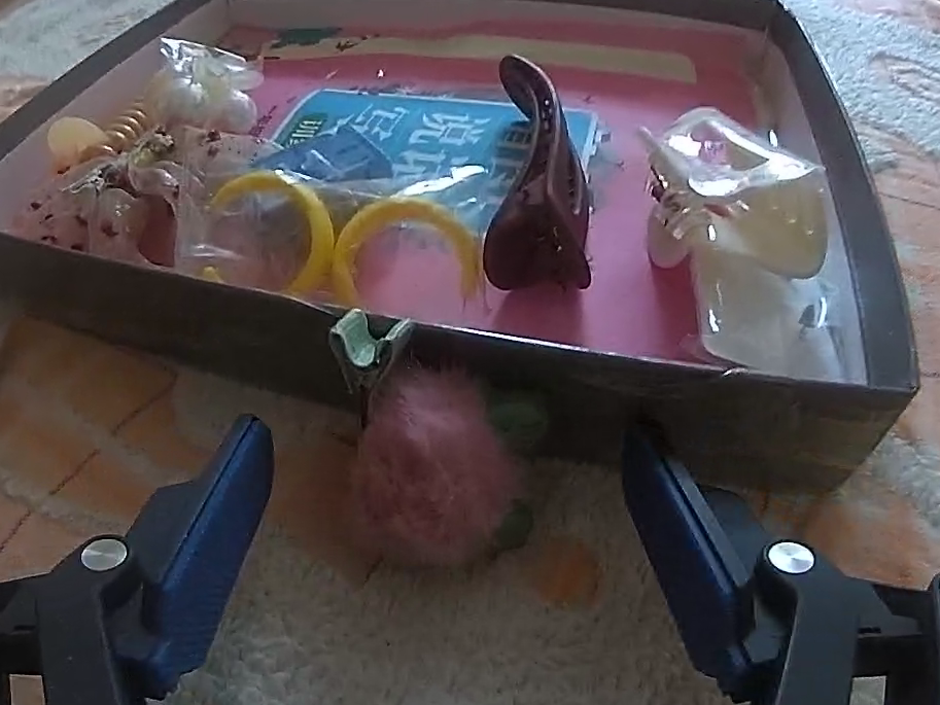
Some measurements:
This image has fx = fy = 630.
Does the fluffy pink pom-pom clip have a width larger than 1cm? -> Yep.
